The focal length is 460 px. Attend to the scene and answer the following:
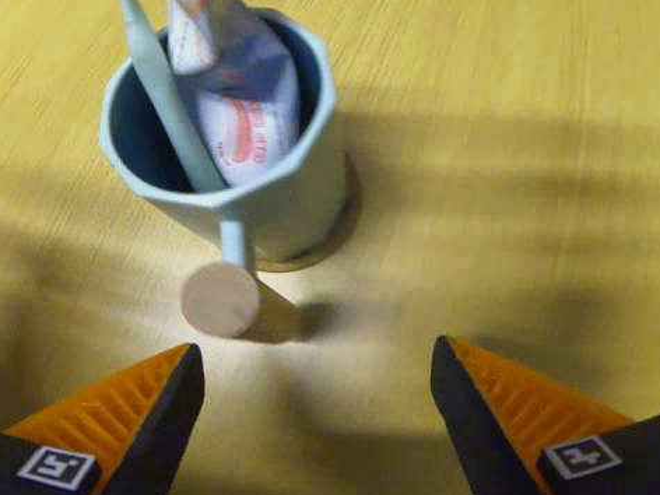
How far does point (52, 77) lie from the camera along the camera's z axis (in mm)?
251

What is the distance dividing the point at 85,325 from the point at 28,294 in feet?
0.162

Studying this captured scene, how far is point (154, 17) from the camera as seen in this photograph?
250mm

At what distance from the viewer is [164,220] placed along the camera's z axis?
22.1 centimetres

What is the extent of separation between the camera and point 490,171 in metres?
0.204

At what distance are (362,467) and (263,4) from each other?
0.300 metres

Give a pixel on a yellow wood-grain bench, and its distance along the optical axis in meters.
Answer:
[536, 73], 0.211 meters

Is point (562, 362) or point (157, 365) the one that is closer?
point (157, 365)

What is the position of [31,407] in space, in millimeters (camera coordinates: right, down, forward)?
(-172, 119, 208)

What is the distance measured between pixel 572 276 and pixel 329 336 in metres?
0.116

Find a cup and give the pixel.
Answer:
[270, 190]

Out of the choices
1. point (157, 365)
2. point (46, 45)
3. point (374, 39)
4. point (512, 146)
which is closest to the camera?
point (157, 365)

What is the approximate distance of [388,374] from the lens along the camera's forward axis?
19.1 centimetres

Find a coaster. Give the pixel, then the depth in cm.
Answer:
(334, 234), 20.7 cm

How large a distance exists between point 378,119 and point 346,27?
2.91 inches

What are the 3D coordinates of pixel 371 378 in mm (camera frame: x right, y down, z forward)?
(18, 67, 192)

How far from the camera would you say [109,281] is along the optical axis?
0.712 ft

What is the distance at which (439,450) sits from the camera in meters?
0.180

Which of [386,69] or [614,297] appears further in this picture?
[386,69]

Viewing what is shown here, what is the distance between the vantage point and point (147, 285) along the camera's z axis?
21.4 centimetres
